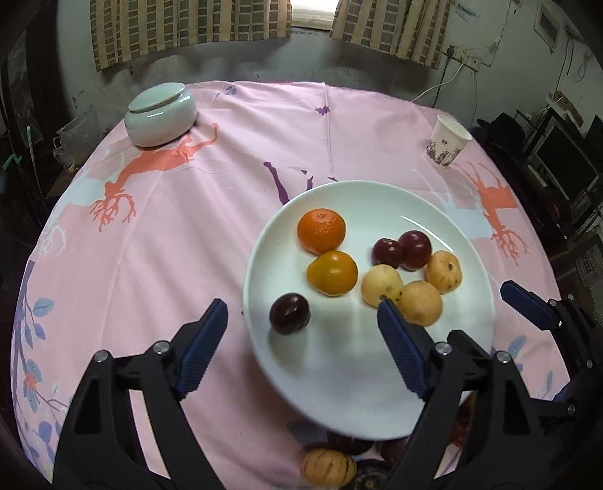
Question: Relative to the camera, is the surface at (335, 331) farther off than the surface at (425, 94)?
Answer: No

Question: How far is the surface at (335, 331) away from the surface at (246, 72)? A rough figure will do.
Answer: Approx. 105 cm

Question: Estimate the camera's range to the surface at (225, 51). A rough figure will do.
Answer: Approx. 70 cm

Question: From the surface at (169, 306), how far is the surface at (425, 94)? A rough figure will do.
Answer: Approx. 122 cm

